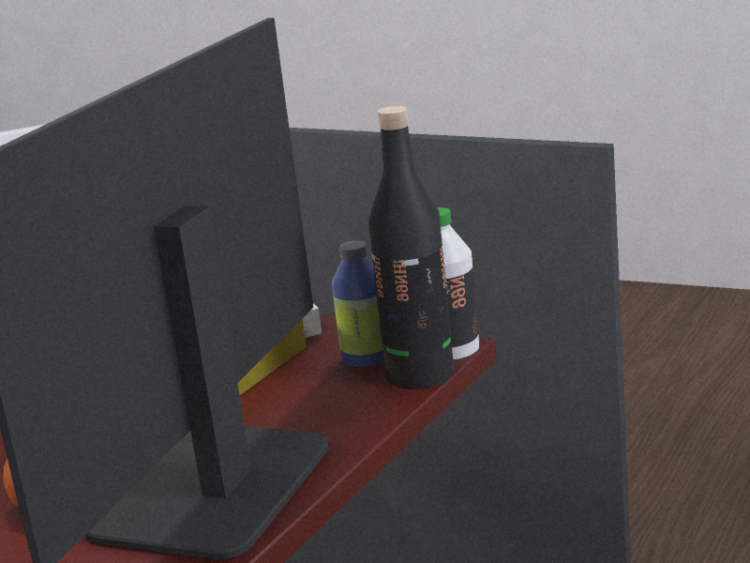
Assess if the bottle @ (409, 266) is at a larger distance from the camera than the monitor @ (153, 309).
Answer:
Yes
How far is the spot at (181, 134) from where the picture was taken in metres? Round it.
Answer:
The spot at (181, 134) appears at a camera distance of 1.2 metres.
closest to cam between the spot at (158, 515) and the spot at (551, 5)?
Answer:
Comparing the spot at (158, 515) and the spot at (551, 5), the smaller distance from the camera belongs to the spot at (158, 515).
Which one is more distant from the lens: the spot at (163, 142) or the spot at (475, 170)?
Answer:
Of the spot at (163, 142) and the spot at (475, 170), the one farther from the camera is the spot at (475, 170).
